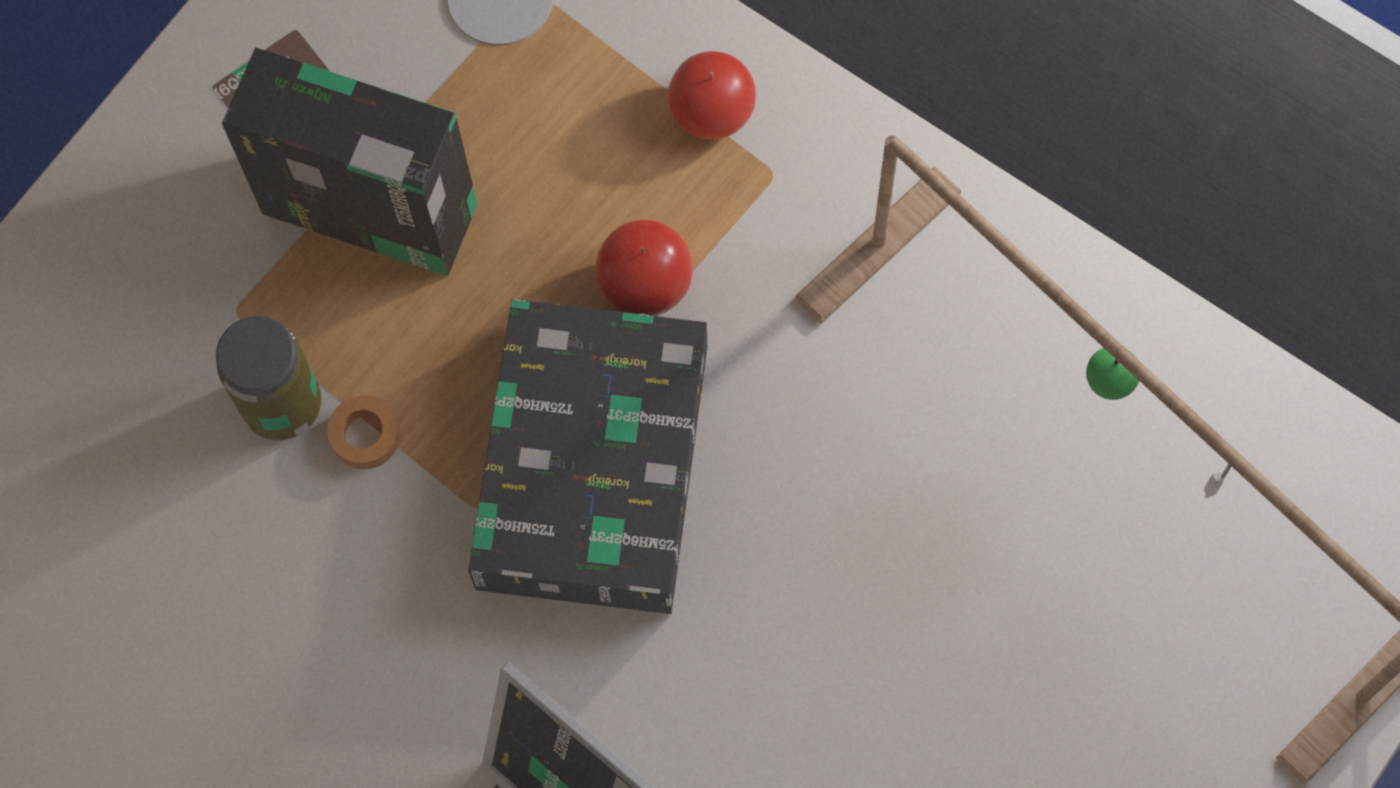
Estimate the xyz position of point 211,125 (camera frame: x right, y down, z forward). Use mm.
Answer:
(-403, -221, 2261)

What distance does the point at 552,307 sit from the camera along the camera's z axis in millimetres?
2142

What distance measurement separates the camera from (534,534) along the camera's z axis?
2.09 m

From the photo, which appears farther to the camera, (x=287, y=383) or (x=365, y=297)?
(x=365, y=297)

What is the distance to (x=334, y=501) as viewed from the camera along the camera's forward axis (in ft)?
7.09

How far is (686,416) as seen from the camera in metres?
2.11

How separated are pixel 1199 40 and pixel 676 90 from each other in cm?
43.2

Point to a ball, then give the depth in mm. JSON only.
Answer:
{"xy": [1109, 377], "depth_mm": 1983}

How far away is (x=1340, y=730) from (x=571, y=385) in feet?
2.11

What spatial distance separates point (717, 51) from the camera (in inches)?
87.47

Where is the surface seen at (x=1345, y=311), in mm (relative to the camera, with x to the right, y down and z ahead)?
(589, -75, 2503)

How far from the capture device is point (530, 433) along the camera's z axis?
2.11m

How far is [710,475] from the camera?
2.16m

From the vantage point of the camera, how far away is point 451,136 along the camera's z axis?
2.07 meters

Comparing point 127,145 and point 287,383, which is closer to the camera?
point 287,383

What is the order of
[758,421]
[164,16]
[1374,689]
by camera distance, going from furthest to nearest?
[164,16], [758,421], [1374,689]

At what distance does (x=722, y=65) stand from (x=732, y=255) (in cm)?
15.3

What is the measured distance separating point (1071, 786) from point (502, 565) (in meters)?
0.46
